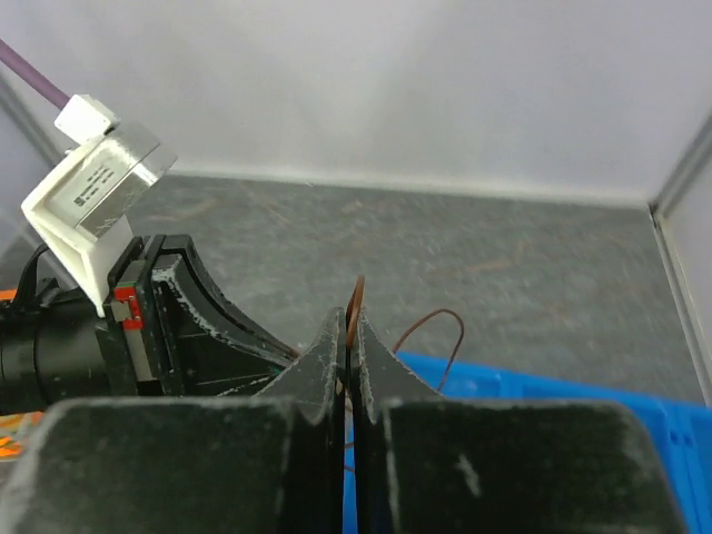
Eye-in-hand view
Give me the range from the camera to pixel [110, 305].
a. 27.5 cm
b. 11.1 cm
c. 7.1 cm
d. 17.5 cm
d
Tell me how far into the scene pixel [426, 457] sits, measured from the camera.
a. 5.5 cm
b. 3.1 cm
b
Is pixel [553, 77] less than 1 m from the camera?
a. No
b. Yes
b
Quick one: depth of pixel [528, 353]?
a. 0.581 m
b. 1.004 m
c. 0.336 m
a
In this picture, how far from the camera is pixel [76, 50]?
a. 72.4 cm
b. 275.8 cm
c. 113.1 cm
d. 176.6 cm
a
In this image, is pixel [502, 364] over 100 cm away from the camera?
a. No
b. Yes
a
